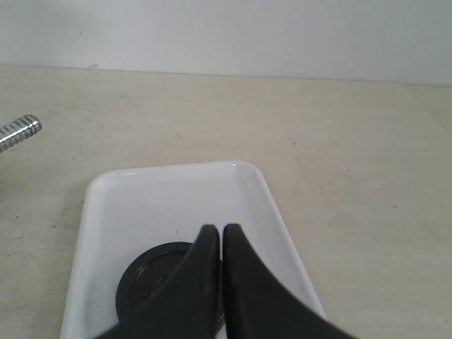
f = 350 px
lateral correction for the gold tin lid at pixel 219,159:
no gold tin lid in this image
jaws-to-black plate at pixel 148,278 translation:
0.061 m to the left, then 0.126 m down, then 0.133 m forward
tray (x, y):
169,198
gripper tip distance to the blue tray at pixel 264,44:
not in view
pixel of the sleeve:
sleeve not found
